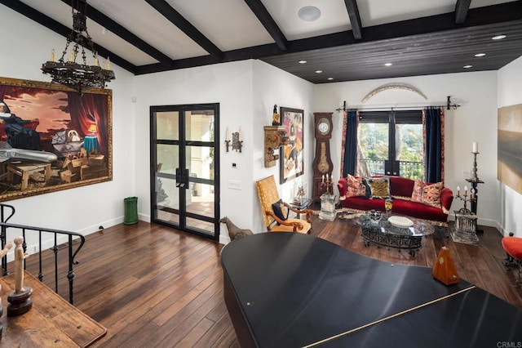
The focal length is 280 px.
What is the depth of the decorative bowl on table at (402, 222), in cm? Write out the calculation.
Edge pixels: (387, 220), (414, 223)
Physical size ≈ 41.3 cm
Apparent size = √((414 − 387)² + (223 − 220)²) = 27 px
Distance = focal length × physical size / apparent size = 280 × 41.3 / 27 = 428.3 cm
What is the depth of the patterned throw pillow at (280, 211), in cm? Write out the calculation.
Edge pixels: (276, 201), (286, 219)
Physical size ≈ 32.9 cm
Apparent size = √((286 − 276)² + (219 − 201)²) = 21 px
Distance = focal length × physical size / apparent size = 280 × 32.9 / 21 = 438.7 cm
